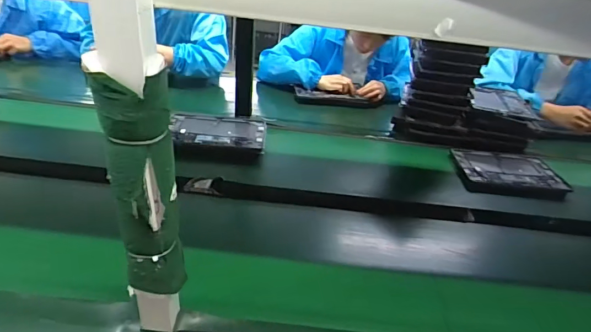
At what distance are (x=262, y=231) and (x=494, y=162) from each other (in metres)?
0.702

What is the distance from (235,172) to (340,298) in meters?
0.514

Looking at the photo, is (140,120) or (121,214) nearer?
(140,120)

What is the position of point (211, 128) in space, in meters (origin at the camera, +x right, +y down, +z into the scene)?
(-0.228, -0.102, 1.074)

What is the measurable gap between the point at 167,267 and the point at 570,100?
155.6 cm

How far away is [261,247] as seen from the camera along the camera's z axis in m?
1.148

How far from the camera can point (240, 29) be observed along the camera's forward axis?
1.005 meters

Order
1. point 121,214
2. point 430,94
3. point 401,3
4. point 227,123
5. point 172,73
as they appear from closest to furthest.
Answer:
point 401,3 → point 121,214 → point 227,123 → point 430,94 → point 172,73

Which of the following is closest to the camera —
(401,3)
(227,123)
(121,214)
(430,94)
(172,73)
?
(401,3)

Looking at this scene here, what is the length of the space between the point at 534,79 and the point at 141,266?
145.3 cm

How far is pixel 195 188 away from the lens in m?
0.856

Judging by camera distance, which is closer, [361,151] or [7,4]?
[361,151]

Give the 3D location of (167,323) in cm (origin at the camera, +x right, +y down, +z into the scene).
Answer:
(-17.0, 20.9, 52.6)

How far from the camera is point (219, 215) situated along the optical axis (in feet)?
3.715

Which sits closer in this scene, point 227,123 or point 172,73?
point 227,123

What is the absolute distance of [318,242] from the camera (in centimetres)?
109.9

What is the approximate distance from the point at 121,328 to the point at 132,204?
9.00 inches

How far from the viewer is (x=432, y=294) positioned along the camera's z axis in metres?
0.648

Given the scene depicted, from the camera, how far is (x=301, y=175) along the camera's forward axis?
5.299 ft

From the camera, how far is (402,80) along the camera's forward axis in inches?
56.39

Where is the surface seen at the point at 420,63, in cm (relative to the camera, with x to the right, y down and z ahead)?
(36.8, -30.3, 116.5)

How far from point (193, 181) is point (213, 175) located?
267 mm

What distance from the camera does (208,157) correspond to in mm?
1120
